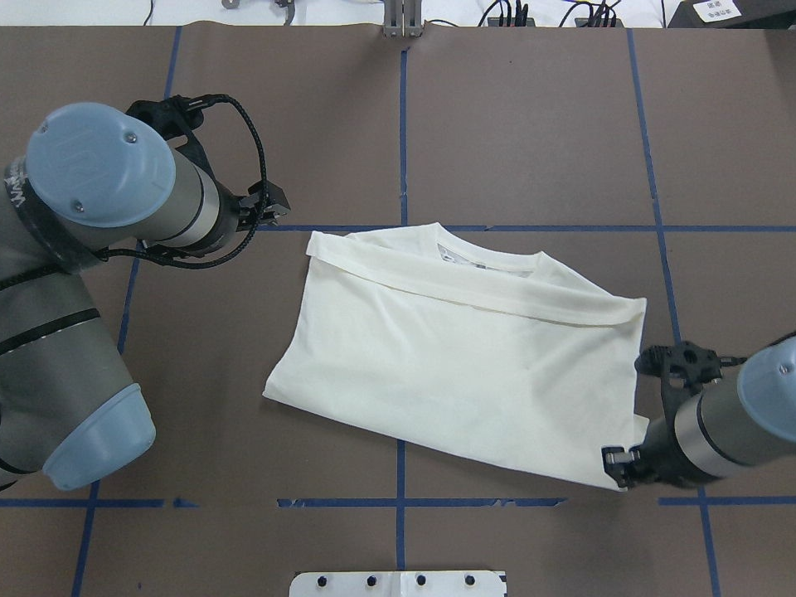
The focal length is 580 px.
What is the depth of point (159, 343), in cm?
82.7
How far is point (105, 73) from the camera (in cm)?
99.4
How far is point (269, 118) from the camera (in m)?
0.974
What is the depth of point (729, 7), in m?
1.110
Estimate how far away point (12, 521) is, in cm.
73.9
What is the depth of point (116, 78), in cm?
98.8
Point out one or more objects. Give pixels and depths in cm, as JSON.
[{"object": "aluminium frame post", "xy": [403, 18], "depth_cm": 99.2}]
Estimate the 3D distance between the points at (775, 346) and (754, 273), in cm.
51.3
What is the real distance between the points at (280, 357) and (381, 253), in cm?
21.5
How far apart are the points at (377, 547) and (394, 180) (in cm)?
54.2
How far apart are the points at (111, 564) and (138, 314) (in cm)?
33.3
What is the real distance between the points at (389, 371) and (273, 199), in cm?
30.9
